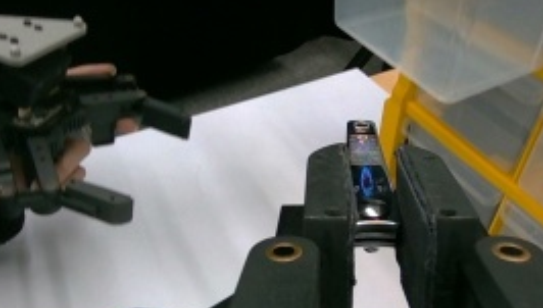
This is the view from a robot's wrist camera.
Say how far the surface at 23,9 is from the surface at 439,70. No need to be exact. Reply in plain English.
They're about 133 cm apart.
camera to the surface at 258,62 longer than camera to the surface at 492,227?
Yes.
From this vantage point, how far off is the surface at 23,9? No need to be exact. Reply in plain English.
Maybe 127 cm.
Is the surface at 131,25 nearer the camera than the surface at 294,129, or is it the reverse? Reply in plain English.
I'd say the surface at 294,129.
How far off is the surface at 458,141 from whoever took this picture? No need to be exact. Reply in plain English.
Around 34 cm.
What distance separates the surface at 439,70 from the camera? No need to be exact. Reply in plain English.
That's 22 cm.
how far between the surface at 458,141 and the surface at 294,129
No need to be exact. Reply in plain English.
I get 25 cm.
